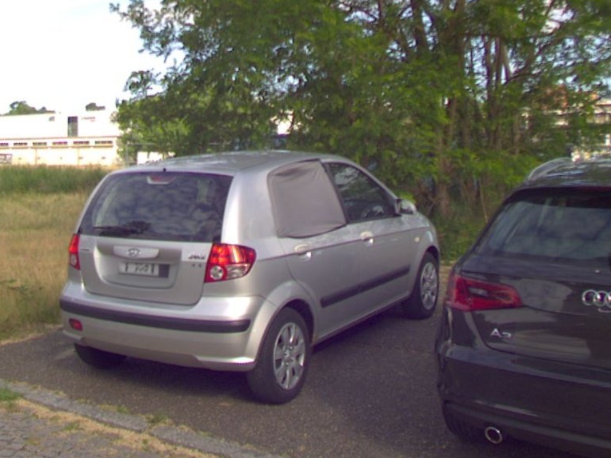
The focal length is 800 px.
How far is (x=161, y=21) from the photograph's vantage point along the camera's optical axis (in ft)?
39.6

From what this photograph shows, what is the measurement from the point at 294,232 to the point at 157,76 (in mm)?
6711

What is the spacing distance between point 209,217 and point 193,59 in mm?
6868

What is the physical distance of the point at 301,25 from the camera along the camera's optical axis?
30.9ft

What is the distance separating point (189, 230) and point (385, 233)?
1.71 m

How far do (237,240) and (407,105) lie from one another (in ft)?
13.0

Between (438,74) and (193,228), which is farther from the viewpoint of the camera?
(438,74)

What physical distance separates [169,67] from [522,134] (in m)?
7.96

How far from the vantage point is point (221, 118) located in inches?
383

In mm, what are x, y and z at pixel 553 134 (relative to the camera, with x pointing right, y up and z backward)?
(4675, 1796, -16193)

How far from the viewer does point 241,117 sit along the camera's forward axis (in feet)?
32.5

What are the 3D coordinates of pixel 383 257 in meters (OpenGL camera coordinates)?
(0.54, -0.20, -6.06)

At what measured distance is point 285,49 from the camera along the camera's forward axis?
28.1 feet

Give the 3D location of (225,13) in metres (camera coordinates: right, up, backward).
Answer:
(-0.85, 2.21, -8.28)

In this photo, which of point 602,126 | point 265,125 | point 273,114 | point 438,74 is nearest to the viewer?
point 273,114

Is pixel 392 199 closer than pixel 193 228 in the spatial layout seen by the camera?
No

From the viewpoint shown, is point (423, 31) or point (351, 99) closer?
point (351, 99)

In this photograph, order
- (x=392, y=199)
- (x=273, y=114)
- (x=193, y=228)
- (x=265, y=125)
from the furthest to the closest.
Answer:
1. (x=265, y=125)
2. (x=273, y=114)
3. (x=392, y=199)
4. (x=193, y=228)

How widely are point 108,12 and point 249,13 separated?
4.24 meters

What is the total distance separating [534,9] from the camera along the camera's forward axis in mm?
9733

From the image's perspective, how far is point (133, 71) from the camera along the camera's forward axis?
1099 cm

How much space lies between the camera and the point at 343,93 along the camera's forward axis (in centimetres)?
976

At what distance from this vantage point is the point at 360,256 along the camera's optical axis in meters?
5.67
